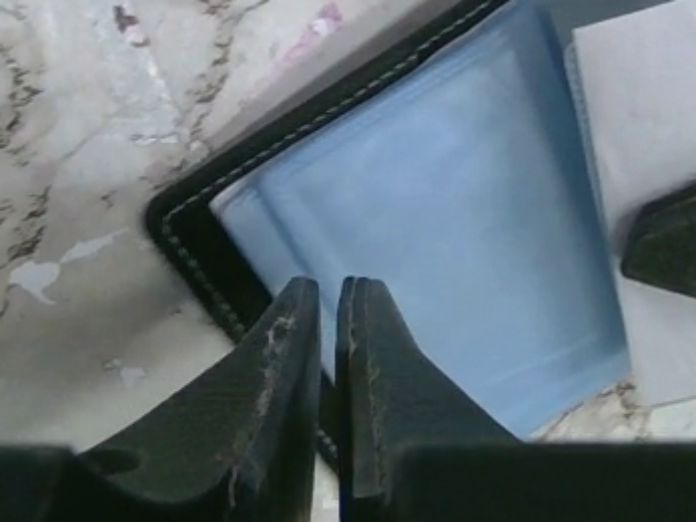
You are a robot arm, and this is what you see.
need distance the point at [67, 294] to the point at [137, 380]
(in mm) About 23 millimeters apart.
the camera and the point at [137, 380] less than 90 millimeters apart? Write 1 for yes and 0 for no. 0
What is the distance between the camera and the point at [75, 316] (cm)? Estimated at 15.7 centimeters.
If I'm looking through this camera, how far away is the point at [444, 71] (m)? I'd estimate 0.158 meters.
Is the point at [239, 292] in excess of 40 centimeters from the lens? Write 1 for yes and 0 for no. 0
